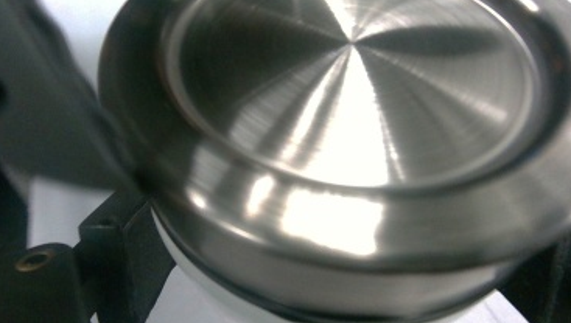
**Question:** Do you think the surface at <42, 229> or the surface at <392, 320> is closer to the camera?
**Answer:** The surface at <392, 320>.

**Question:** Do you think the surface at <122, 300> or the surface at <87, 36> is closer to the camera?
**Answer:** The surface at <122, 300>.

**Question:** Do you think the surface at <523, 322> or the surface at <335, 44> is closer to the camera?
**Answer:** The surface at <335, 44>.

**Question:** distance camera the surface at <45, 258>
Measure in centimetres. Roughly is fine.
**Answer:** About 5 cm.

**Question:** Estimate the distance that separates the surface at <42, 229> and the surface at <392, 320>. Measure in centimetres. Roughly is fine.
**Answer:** About 20 cm.

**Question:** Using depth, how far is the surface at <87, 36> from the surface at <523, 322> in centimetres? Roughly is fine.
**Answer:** About 36 cm.

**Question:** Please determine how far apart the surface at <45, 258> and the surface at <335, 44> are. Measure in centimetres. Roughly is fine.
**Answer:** About 6 cm.

